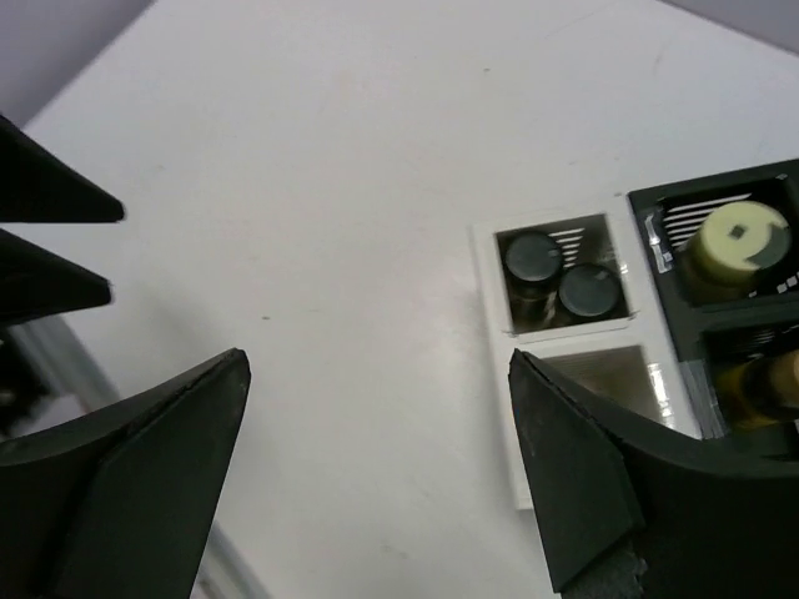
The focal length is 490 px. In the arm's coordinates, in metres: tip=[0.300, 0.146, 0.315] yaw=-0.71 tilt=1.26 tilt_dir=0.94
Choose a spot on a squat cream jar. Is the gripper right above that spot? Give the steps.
Squat cream jar: pixel (739, 243)
Spot straight below the gripper: (473, 446)
Offset right in the image ~ 0.180 m
Offset up in the image ~ 0.107 m
Image right, in the arm's axes = (cos(yaw), sin(yaw)) = (cos(-0.71), sin(-0.71)) = (0.758, -0.652)
Image up, in the arm's axes = (-sin(yaw), cos(yaw)) = (0.652, 0.758)
Move = offset right * image right + offset up * image up = 0.180 * (0.758, -0.652) + 0.107 * (0.652, 0.758) = (0.206, -0.036) m
Goal = tip + move = (0.300, 0.146) + (0.206, -0.036) = (0.506, 0.110) m
Distance to move = sqrt(0.206**2 + (-0.036)**2) = 0.209 m
Lined up (within 0.02 m)? 0.209 >= 0.02, so no
